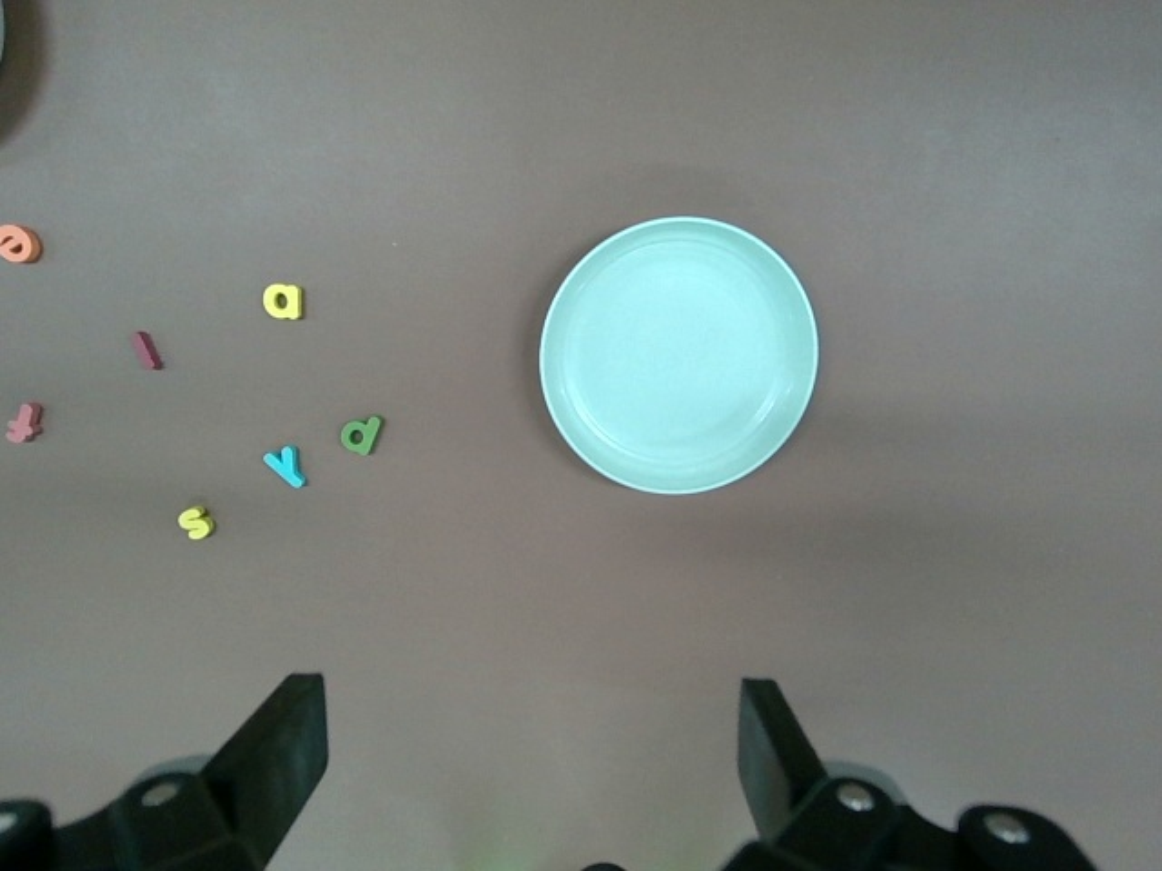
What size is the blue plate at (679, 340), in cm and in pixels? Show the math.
Actual span ~ 19.8 cm
Opposite edges: (540, 355), (817, 355)
Apparent span = 817 - 540 = 277 px
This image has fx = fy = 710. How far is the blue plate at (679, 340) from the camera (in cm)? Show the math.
Distance from the camera = focal length * actual span / apparent span = 710 * 19.8 / 277 = 50.8 cm
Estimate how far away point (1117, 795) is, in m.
0.632
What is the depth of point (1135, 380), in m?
0.534
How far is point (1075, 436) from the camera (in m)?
0.545
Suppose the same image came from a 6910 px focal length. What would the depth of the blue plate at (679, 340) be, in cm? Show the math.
Distance from the camera = focal length * actual span / apparent span = 6910 * 19.8 / 277 = 493.9 cm
